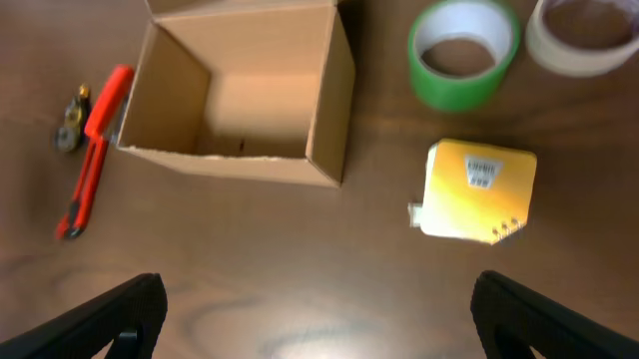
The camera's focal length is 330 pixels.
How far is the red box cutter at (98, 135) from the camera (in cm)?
43.0
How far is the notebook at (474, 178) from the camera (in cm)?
28.8
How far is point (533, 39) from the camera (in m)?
0.297
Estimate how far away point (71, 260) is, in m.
0.411
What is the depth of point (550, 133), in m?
0.285
